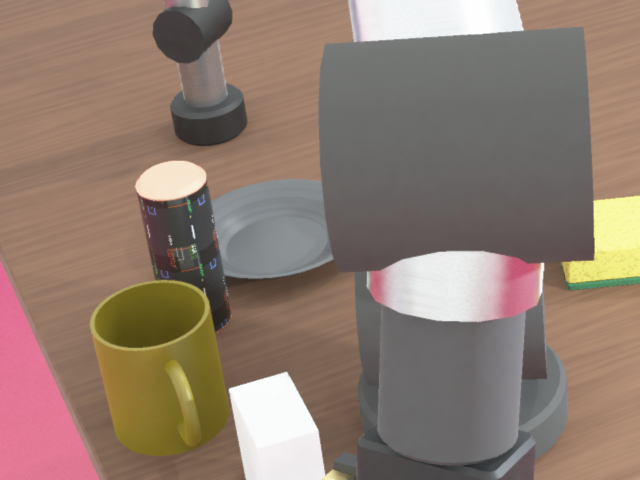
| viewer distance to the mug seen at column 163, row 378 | 112 cm |
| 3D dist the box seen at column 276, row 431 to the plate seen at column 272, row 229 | 37 cm |
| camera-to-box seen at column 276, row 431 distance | 104 cm |
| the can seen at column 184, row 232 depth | 121 cm |
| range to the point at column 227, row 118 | 152 cm |
